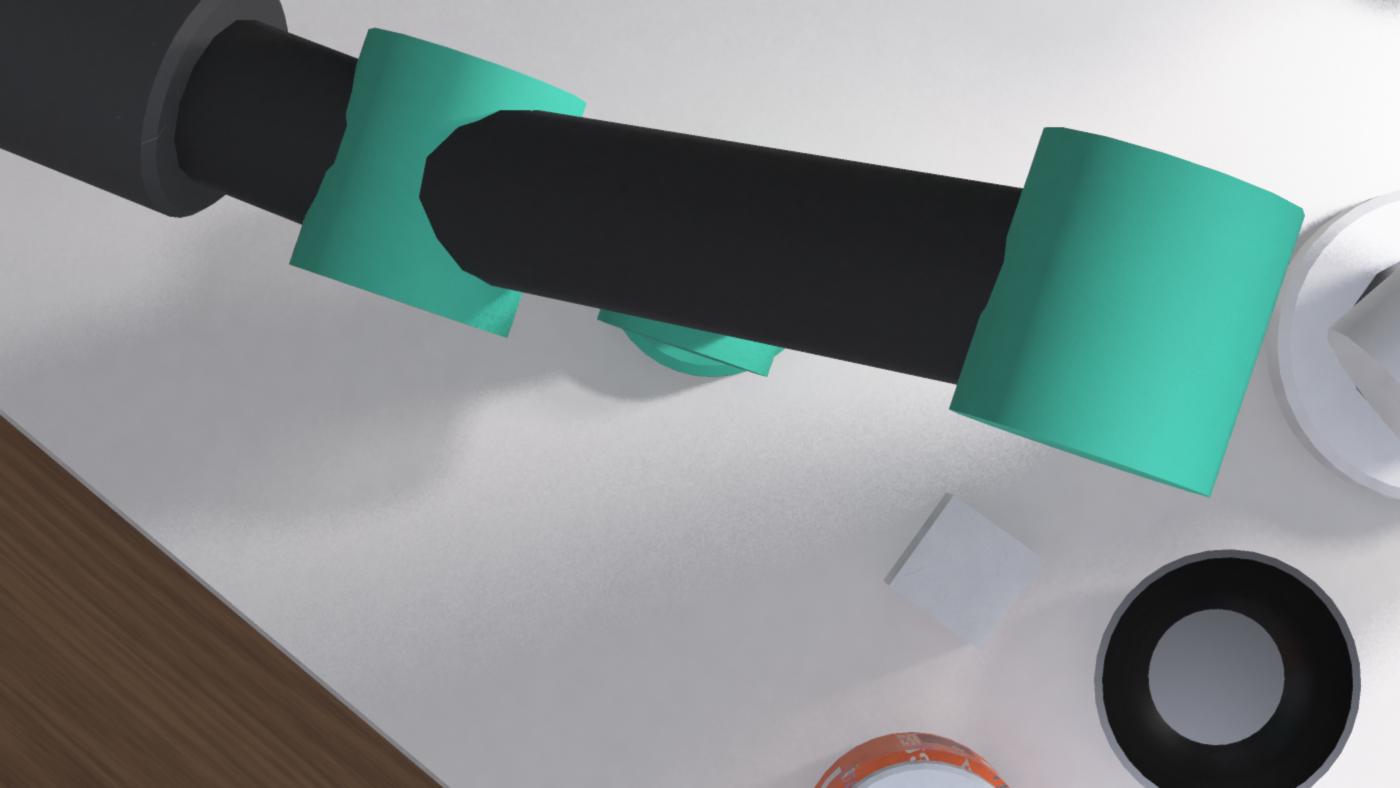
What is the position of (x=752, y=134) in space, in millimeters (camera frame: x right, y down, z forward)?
(20, -100, 1385)

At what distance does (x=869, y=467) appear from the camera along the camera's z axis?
4.542 ft

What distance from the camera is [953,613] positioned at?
4.405 feet

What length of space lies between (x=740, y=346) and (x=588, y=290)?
1.039ft

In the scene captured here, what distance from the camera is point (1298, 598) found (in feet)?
4.472

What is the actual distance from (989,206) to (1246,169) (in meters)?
0.572

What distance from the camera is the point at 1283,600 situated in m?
1.369

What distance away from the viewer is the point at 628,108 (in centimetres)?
138.5

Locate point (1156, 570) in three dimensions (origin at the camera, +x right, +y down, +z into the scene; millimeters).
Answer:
(171, 66, 1351)

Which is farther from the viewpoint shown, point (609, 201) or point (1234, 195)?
point (609, 201)

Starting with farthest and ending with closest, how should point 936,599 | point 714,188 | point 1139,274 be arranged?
point 936,599, point 714,188, point 1139,274

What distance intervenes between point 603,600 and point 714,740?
0.069 metres

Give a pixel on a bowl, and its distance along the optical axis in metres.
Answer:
[1227, 675], 1.380 metres

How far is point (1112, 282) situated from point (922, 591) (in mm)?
559

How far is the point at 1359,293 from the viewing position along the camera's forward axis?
135.0 centimetres

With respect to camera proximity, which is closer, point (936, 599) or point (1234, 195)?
point (1234, 195)

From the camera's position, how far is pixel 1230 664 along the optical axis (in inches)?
54.33

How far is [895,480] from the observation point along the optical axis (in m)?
1.384
